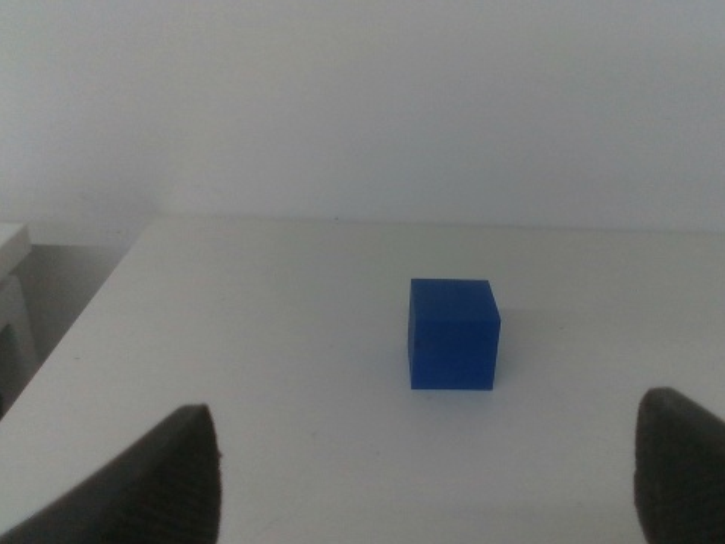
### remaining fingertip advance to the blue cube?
25.0 centimetres.

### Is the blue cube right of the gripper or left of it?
Right.

